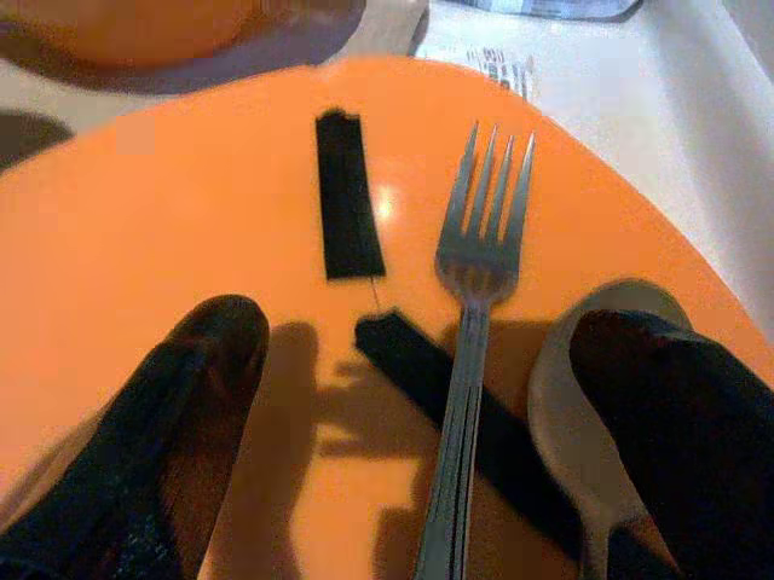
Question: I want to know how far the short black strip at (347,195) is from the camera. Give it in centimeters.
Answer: 14.5 centimeters

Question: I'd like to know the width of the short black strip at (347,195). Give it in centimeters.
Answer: 1.5 centimeters

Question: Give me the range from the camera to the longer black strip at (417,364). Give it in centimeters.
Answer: 11.7 centimeters

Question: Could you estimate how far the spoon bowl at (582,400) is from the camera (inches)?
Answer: 4.0 inches

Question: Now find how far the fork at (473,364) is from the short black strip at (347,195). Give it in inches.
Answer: 2.5 inches

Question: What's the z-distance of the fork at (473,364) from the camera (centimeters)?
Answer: 11.3 centimeters

